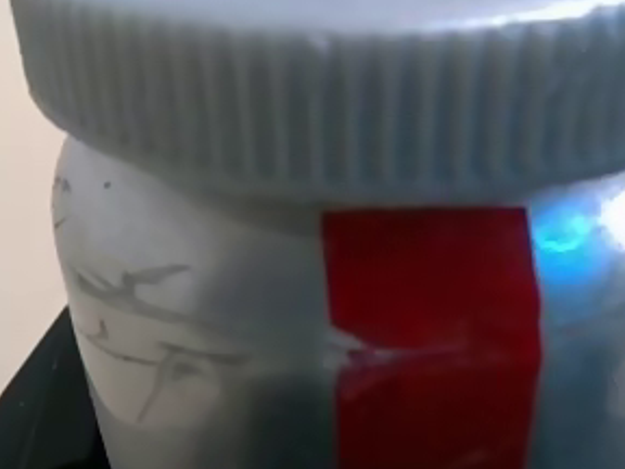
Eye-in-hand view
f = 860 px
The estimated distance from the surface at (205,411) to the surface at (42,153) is 35 cm.
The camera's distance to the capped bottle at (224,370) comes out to 6 cm.
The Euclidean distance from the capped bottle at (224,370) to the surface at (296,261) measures 1 cm.
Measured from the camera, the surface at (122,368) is 7 cm away.
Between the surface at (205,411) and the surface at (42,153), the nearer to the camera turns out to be the surface at (205,411).
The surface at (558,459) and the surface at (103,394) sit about 4 cm from each other.
